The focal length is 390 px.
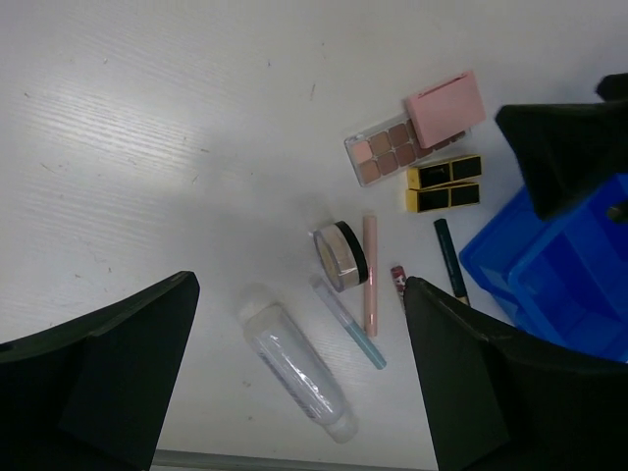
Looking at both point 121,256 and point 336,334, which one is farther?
point 336,334

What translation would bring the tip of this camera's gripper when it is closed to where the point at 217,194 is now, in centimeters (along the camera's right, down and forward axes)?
(-8.2, -5.7, 20.0)

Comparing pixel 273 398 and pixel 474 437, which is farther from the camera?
pixel 273 398

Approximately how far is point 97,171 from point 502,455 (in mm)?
343

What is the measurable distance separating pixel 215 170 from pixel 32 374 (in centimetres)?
29.7

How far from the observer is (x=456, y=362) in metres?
0.097

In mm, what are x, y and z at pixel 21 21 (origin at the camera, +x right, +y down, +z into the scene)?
(-221, -164, 288)

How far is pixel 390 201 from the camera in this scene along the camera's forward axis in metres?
0.397

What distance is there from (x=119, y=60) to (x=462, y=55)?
1.054ft

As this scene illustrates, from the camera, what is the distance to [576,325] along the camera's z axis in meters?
0.465

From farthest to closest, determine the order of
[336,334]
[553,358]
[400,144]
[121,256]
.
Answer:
[336,334] > [400,144] > [121,256] > [553,358]

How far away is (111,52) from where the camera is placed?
30.7 cm

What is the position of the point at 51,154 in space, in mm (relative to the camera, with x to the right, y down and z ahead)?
(-213, -68, 309)

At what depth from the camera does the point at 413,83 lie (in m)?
0.380

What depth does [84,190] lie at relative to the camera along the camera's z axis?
0.320m

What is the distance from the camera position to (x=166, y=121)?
1.073 feet

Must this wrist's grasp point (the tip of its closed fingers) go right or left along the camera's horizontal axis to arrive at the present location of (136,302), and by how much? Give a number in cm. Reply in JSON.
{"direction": "left", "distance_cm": 4.4}

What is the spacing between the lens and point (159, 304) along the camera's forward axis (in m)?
0.115

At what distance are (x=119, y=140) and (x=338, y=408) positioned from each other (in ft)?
1.059

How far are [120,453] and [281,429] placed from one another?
0.355m

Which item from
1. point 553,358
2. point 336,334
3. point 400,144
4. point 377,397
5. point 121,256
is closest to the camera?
point 553,358

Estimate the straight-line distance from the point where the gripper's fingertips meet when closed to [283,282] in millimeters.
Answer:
235

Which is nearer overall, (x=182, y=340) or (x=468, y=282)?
(x=182, y=340)

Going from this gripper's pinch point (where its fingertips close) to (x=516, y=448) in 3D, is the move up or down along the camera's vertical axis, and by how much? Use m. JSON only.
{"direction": "down", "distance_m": 0.022}

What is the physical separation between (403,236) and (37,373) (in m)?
0.373

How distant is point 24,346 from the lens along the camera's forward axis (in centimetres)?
7.5

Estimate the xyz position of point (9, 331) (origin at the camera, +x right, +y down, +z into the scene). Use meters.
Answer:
(-0.259, 0.078, 0.324)
